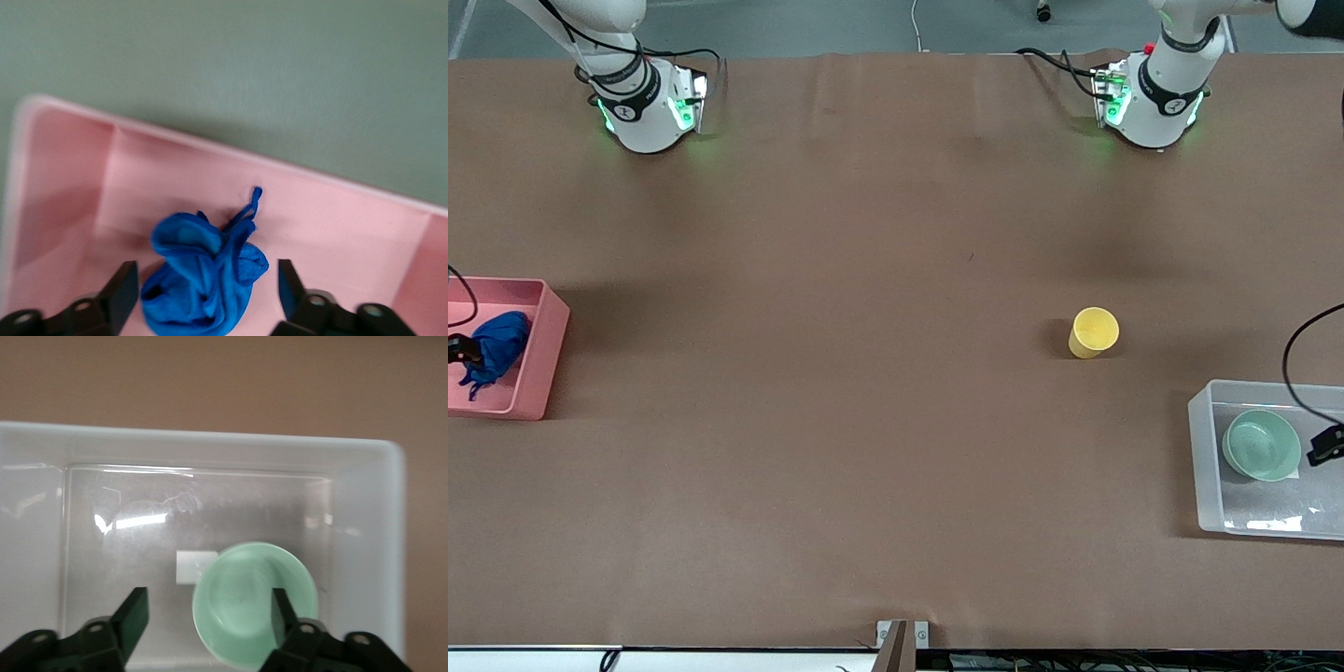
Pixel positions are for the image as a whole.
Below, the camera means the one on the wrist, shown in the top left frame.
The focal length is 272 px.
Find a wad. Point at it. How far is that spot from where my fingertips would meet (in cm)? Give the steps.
Where the fingertips would meet: at (207, 267), depth ≈ 16.4 cm
Wad: at (204, 271), depth ≈ 20.1 cm
Forward = object depth − fingertip depth = 20.1 − 16.4 = 3.7 cm
Right of the fingertips ≈ -0.5 cm
Down from the fingertips ≈ 1.7 cm
Distance = √(forward² + right² + down²) = √(3.7² + (-0.5)² + 1.7²) = 4.1 cm
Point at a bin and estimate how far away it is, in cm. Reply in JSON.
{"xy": [337, 210], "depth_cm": 24.7}
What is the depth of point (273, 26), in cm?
21.6
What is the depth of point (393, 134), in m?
0.23
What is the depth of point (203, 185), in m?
0.24
